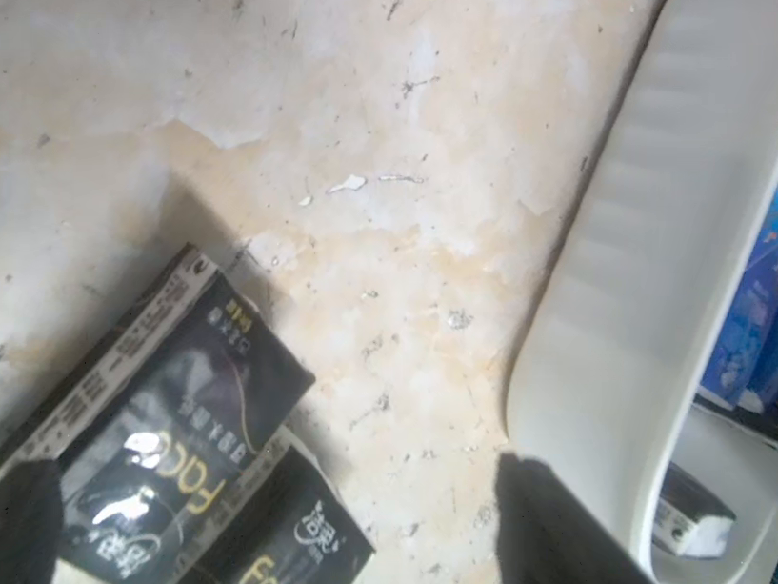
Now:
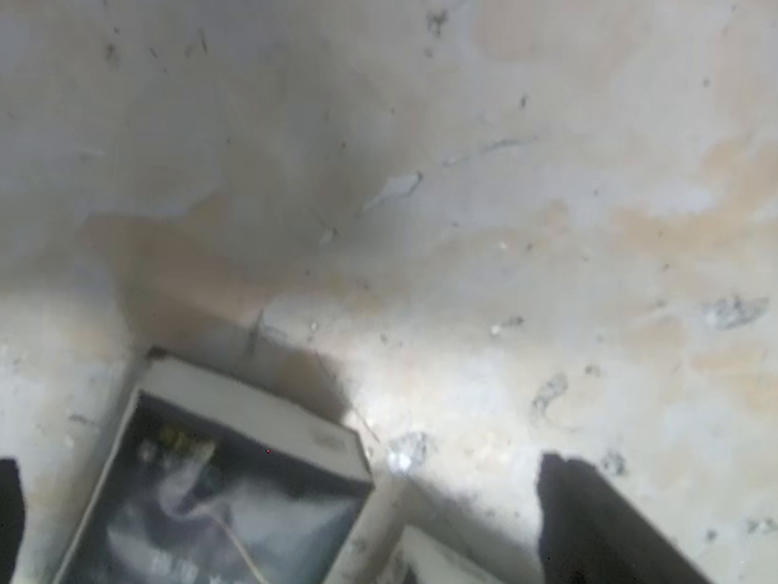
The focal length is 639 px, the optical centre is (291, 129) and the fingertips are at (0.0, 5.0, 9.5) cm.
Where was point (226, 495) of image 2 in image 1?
[247, 363]
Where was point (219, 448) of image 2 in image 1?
[252, 327]
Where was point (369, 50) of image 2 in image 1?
[372, 87]
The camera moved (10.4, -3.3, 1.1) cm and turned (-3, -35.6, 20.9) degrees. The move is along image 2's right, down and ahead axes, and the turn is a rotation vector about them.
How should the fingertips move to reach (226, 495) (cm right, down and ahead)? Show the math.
Match in image 1: (247, 363)
Lens distortion: small
With the camera's turn undone = (247, 363) rotated by (3, 35.6, -20.9) degrees = (780, 289)
Disparity in x = 780 - 226 = 554 px
Pixels from centre = 780 - 291 = 489 px
Depth = (focal length * move right - pixels from centre * move ahead) / disparity = (639 * 10.4 - 489 * 1.1) / 554 = (6645.6 - 537.9) / 554 = 6107.7 / 554 = 11.0 cm
Right of the camera: about -1.1 cm
Down from the camera: about 5.9 cm
Offset = (right, down, depth) - fingertips = (-1.1, 5.9, 11.0) - (0.0, 5.0, 9.5) = (-1.1, 0.9, 1.5) cm
Is that point where the fingertips would close? maybe
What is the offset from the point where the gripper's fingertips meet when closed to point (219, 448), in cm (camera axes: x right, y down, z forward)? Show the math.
Match in image 1: (252, 327)
Lens distortion: small
With the camera's turn undone = (252, 327) rotated by (3, 35.6, -20.9) degrees = (770, 247)
Disparity in x = 770 - 219 = 551 px
Pixels from centre = 770 - 291 = 479 px
Depth = (focal length * move right - pixels from centre * move ahead) / disparity = (639 * 10.4 - 479 * 1.1) / 551 = (6645.6 - 526.9) / 551 = 6118.7 / 551 = 11.1 cm
Right of the camera: about -1.2 cm
Down from the camera: about 5.2 cm
Offset = (right, down, depth) - fingertips = (-1.2, 5.2, 11.1) - (0.0, 5.0, 9.5) = (-1.2, 0.2, 1.6) cm
Is that point where the fingertips would close? maybe
